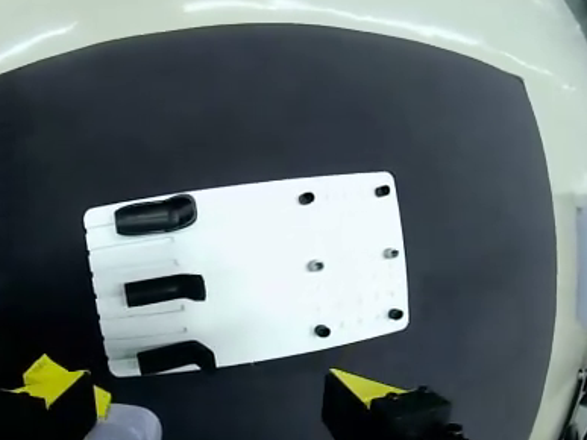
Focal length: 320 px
What's the z-distance of pixel <328, 116> from the camera? No need to be exact.
Around 0.31 m
Could you work out the distance between pixel <96, 366> and pixel <85, 62>? No need to be exact.
Around 0.31 m
Depth of pixel <29, 135> from the viewer? No need to be exact.
Around 0.23 m
Pixel <29, 135> from pixel <328, 116>, distance? No need to be exact.
Around 0.30 m
Tell me the distance between the camera and pixel <96, 366>. No need to be exact.
Around 0.23 m
Given 0.7 m, is pixel <334, 41> nearer the camera than that? True or false?
True
Estimate, in the real 3D scene, the distance from pixel <169, 275> to pixel <334, 41>. No need to be exact.
Around 0.31 m
Report the depth value at pixel <96, 108>. No need to be exact.
Around 0.25 m
